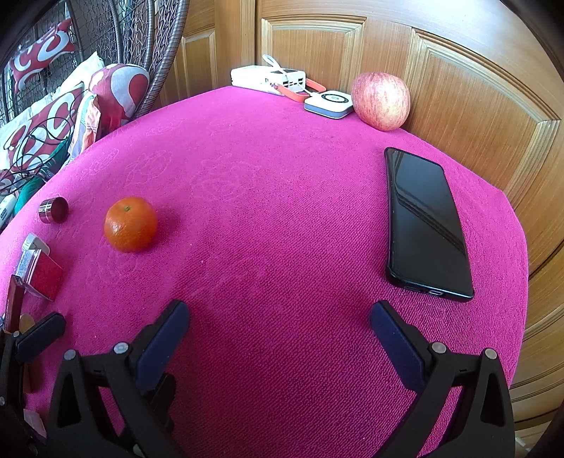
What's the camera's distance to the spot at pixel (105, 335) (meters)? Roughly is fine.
0.10m.
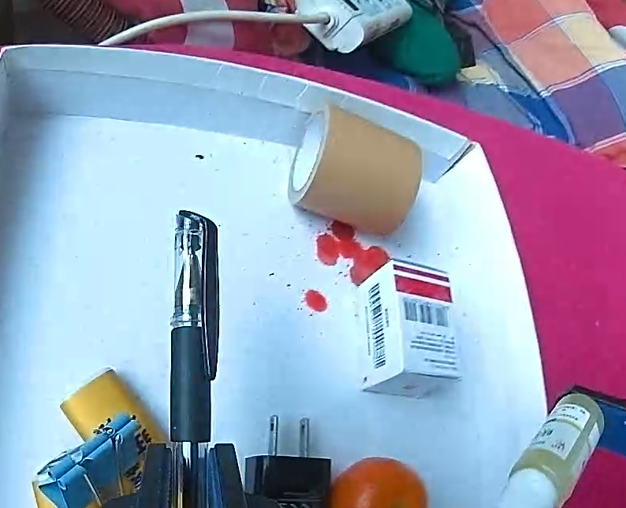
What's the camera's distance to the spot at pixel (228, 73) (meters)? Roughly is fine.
0.22m.
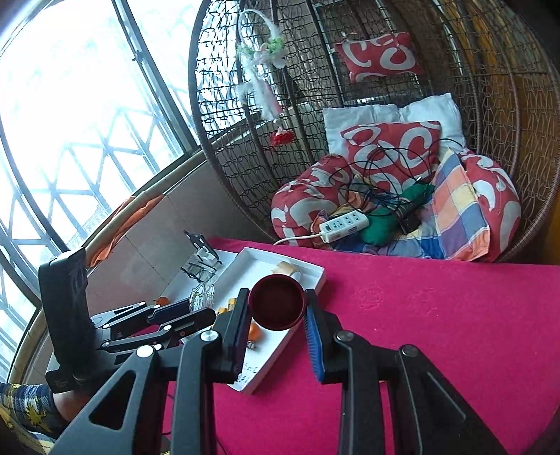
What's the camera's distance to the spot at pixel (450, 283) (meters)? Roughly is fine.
0.32m.
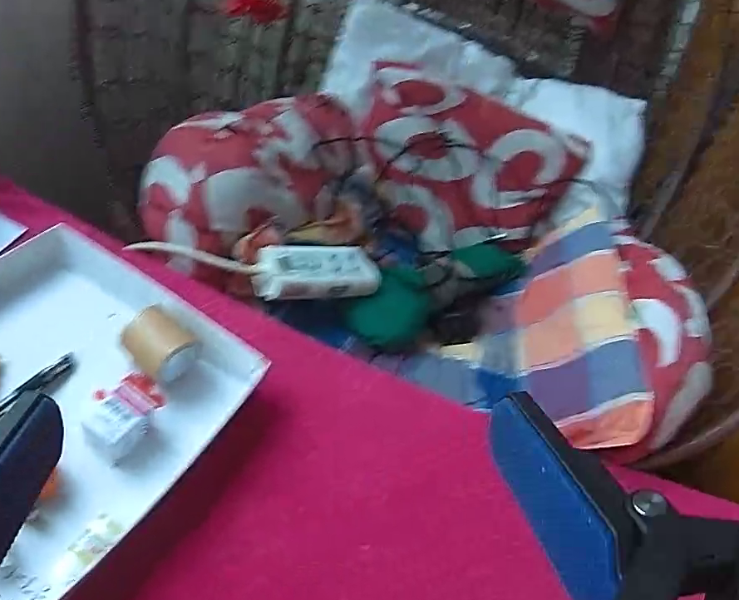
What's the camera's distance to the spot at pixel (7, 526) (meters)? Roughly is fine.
0.07m.
